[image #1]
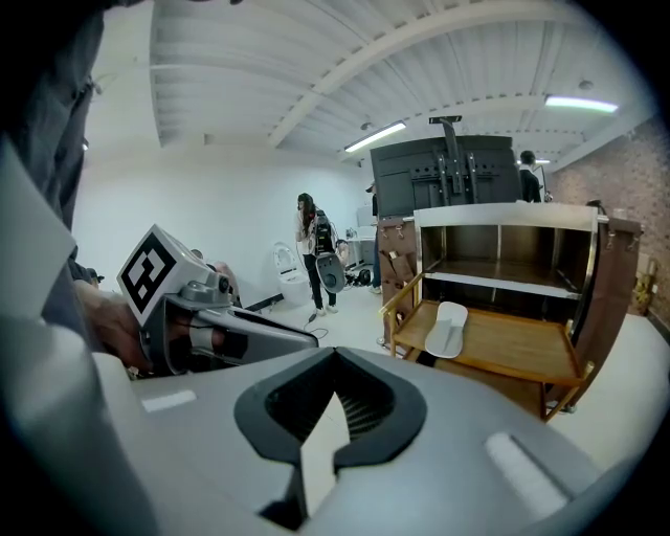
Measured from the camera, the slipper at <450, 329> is 0.41 metres away.
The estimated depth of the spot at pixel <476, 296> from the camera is 0.85 metres.
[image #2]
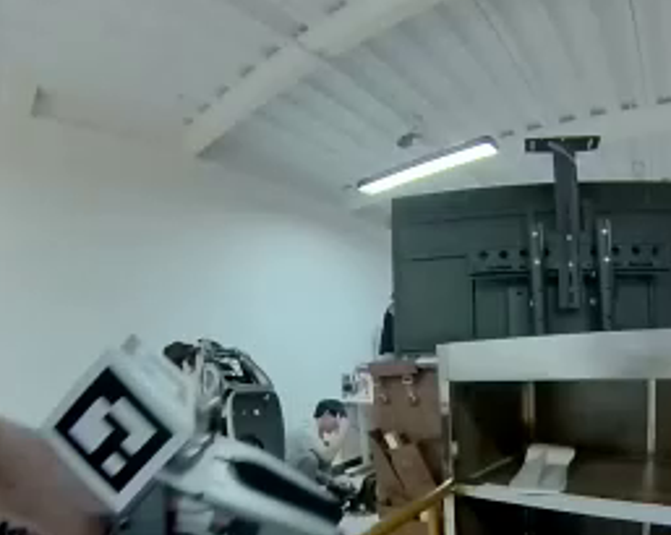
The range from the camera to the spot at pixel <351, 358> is 3.88 metres.
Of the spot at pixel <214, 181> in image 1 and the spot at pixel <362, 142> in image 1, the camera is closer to the spot at pixel <214, 181> in image 1.
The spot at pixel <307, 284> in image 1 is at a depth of 2.39 metres.
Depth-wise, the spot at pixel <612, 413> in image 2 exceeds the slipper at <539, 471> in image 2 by 0.18 metres.
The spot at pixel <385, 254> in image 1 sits 0.85 metres from the camera.
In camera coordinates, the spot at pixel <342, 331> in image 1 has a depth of 1.69 metres.
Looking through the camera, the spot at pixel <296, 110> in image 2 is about 3.07 metres away.
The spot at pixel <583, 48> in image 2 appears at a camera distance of 2.19 metres.
